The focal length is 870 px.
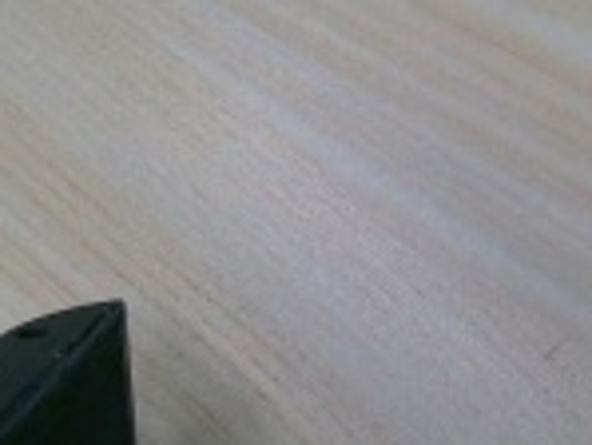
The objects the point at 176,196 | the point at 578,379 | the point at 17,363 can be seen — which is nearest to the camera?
the point at 17,363

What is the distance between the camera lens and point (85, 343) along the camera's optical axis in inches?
2.90

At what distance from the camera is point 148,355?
112mm

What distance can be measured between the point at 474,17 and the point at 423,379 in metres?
0.06

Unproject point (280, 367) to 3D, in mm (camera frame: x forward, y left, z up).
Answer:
(109, 2, -18)

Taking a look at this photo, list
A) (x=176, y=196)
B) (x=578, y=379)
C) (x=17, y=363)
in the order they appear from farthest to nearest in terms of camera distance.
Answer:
(x=176, y=196), (x=578, y=379), (x=17, y=363)

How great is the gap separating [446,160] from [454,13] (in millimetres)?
29

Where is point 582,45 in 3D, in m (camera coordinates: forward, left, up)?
(0.132, -0.045, 0.028)

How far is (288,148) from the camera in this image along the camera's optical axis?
0.418ft

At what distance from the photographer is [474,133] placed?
12.5 cm

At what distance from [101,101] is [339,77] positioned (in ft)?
0.12

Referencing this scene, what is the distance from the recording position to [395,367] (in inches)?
4.21

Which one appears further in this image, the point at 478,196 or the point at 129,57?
the point at 129,57

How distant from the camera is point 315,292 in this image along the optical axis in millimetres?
114

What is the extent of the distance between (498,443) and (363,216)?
3.7 cm

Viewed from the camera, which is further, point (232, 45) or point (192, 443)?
point (232, 45)

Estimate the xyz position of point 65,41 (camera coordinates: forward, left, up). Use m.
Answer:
(0.144, 0.035, 0.028)

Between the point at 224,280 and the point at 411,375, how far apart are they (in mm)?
28

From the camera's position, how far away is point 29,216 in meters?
0.13

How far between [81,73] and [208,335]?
1.99 inches

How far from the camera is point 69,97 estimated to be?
0.14 m

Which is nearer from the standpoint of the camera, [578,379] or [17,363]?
[17,363]

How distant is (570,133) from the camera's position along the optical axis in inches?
4.85
